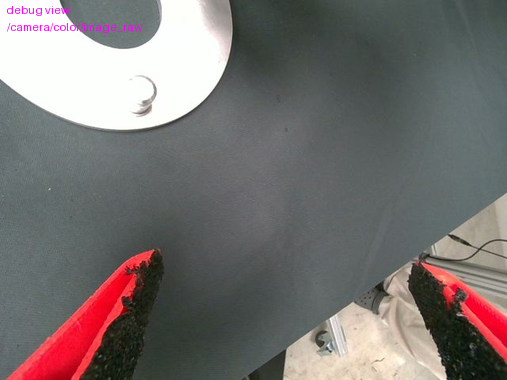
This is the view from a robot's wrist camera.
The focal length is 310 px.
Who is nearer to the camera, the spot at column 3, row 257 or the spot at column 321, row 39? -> the spot at column 3, row 257
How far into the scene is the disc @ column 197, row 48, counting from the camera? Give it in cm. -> 17.7cm
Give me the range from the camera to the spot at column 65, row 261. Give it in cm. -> 15.5cm
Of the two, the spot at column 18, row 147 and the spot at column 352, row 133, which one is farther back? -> the spot at column 352, row 133
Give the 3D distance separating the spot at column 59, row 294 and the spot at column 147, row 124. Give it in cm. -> 9.8cm
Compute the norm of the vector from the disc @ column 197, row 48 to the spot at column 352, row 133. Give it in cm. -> 13.3cm
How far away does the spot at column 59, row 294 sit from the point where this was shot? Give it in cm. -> 15.3cm
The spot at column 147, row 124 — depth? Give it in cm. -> 16.7cm
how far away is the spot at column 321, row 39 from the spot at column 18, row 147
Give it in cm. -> 20.3cm
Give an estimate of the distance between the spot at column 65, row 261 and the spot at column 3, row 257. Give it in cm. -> 2.5cm
